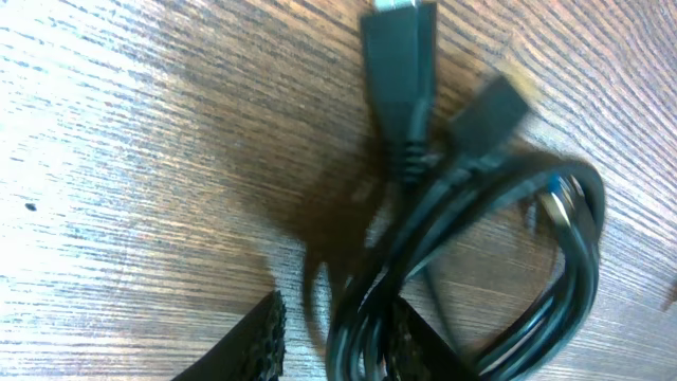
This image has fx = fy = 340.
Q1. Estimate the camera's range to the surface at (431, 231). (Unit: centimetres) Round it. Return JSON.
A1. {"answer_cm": 10}

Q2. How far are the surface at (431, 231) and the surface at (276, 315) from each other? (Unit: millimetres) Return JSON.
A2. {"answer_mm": 47}

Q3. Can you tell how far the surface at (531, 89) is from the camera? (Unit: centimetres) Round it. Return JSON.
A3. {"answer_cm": 10}

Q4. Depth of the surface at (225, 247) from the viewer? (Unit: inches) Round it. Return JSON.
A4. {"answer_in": 3}

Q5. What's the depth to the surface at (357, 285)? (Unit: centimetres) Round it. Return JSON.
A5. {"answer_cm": 10}

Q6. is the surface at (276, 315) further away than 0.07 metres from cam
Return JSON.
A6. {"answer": true}

